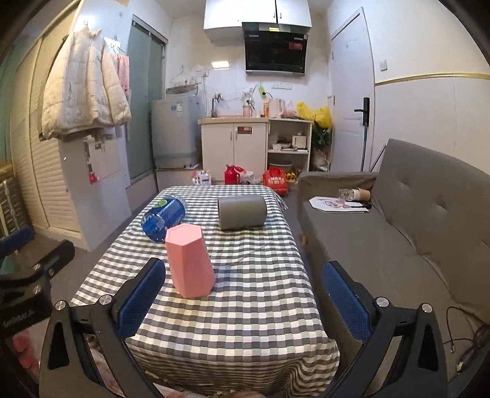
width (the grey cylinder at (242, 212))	7.2 cm
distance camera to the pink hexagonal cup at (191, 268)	22.5 cm
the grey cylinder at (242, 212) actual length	10.2 cm
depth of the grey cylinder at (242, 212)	39.1 cm
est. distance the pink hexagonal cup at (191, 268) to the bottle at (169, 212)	18.6 cm
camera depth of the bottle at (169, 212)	37.3 cm
